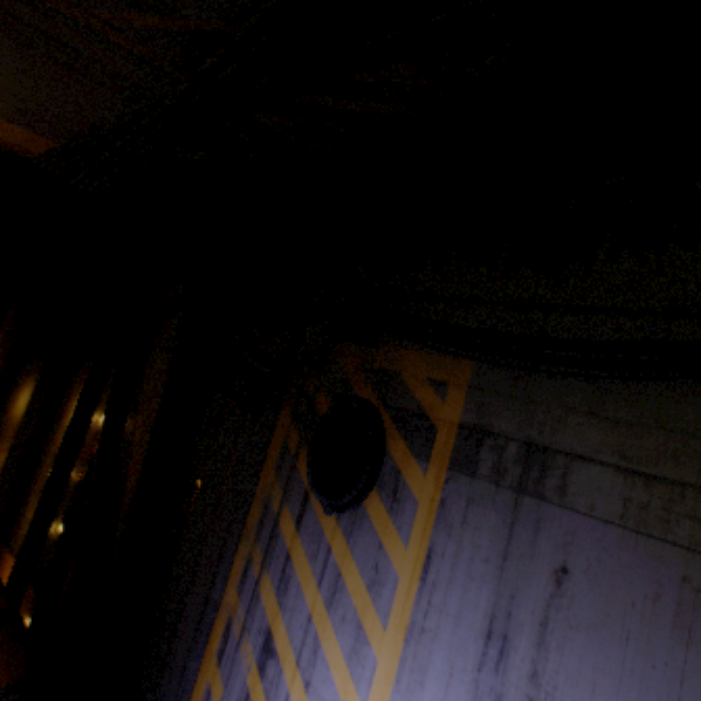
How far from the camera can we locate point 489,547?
4.00m

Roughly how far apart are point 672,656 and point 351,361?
10.1 feet

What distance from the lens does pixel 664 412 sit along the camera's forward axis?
3.35m

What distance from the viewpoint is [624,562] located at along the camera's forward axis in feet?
11.0

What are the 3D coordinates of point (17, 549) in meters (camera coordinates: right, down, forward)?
(-4.42, 2.59, 10.07)

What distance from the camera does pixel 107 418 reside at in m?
8.39

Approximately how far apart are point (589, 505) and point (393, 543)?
149cm

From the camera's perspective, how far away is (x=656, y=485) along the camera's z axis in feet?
10.8

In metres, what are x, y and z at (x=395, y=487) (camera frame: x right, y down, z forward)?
(0.35, 0.89, 4.72)

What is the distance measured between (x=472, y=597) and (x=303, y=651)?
1.56 m

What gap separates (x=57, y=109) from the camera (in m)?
6.89

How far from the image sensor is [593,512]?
3.54 metres

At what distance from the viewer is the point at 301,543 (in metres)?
5.35

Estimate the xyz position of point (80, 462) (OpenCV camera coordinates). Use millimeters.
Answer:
(-3402, 1344, 9320)

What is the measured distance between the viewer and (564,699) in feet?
11.3
